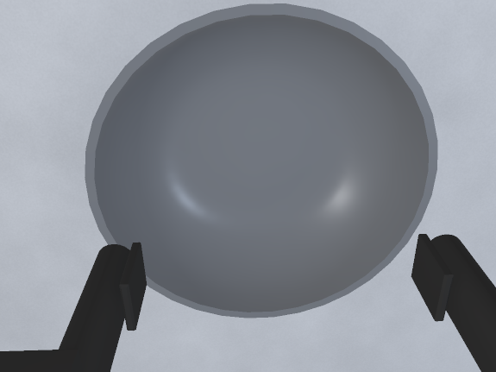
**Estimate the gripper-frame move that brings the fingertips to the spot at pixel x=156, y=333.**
0.049 m to the left, 0.101 m down and 0.074 m forward

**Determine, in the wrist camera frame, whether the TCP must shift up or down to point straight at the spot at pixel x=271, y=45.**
up

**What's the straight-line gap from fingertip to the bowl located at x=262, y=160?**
0.071 m

